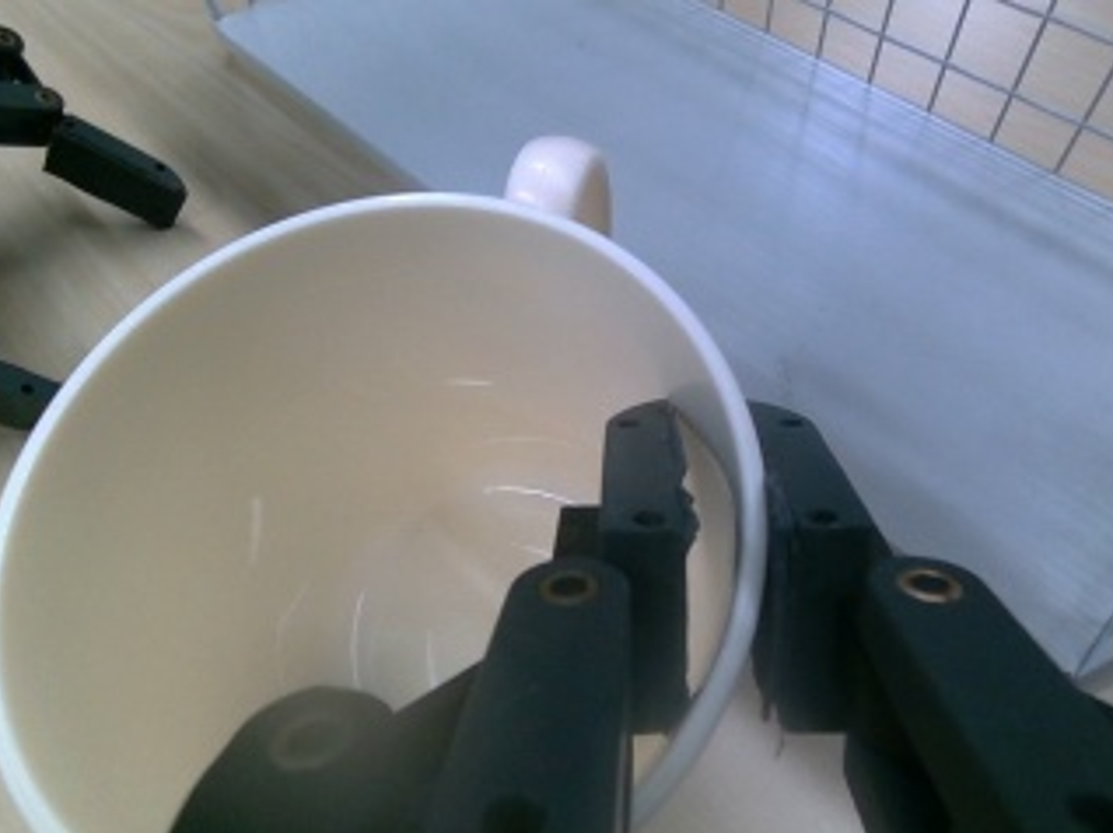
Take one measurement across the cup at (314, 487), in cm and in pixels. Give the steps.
Real span ≈ 8.9 cm
Endpoints: (2, 499), (761, 471)
Apparent span = √((761 - 2)² + (499 - 471)²) = 760 px
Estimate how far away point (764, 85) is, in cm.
29.3
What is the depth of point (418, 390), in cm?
16.2
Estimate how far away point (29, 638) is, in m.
0.09
